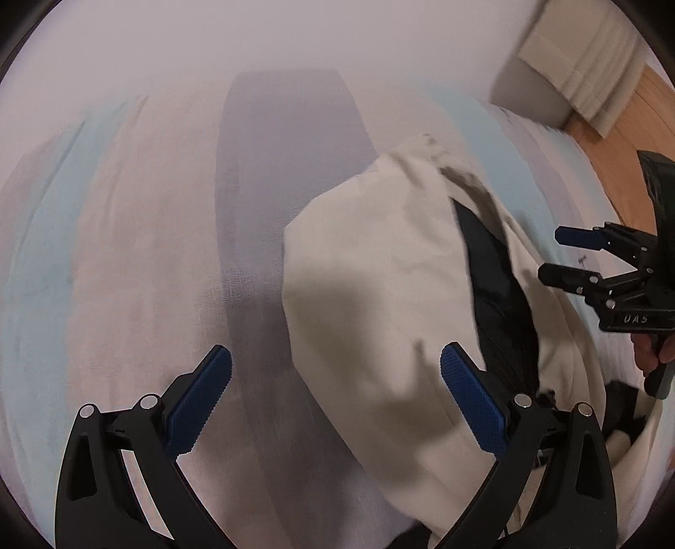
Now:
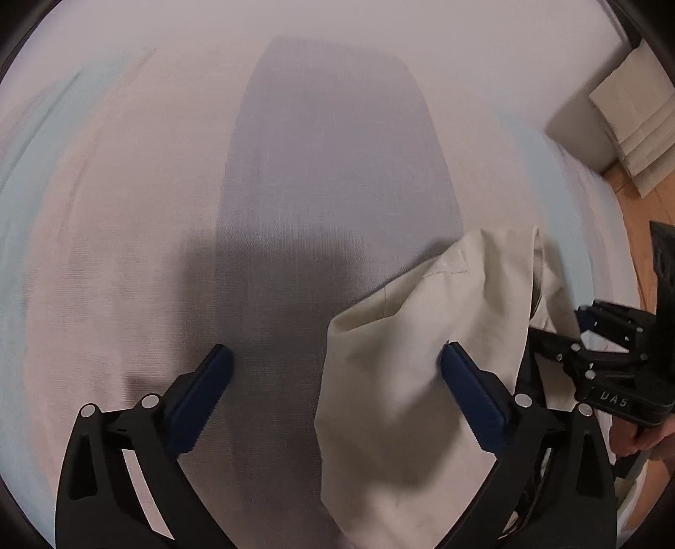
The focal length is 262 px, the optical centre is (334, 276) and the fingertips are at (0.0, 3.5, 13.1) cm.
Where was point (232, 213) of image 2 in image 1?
[224, 221]
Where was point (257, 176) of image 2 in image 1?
[239, 189]
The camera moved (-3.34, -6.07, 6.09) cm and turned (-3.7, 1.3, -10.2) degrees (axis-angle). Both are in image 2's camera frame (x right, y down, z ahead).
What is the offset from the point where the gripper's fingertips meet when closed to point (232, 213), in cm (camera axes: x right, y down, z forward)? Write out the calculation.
In image 1: (224, 221)
Lens distortion: too large to triangulate
Depth: about 12.4 cm
Right of the camera: about -5.2 cm
Down from the camera: about -3.2 cm
From the fingertips = (right, down, depth) - fingertips = (-5.2, -3.2, 12.4) - (0.0, 3.5, 13.1) = (-5.2, -6.7, -0.7) cm
Between the fingers? no
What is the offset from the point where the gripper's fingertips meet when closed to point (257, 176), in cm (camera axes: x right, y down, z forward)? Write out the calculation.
In image 1: (239, 189)
Lens distortion: too large to triangulate
Depth: about 13.0 cm
Right of the camera: about -4.2 cm
Down from the camera: about -5.4 cm
From the fingertips = (right, down, depth) - fingertips = (-4.2, -5.4, 13.0) - (0.0, 3.5, 13.1) = (-4.2, -8.9, -0.1) cm
Between the fingers? no
